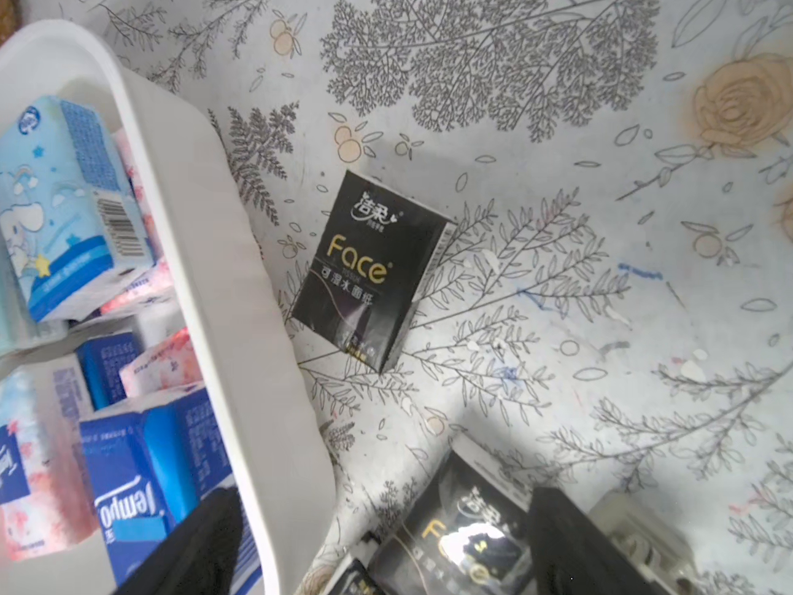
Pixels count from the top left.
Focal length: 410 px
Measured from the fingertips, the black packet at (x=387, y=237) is 8.7cm away.
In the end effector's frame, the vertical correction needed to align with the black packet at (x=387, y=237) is 3.0cm up.
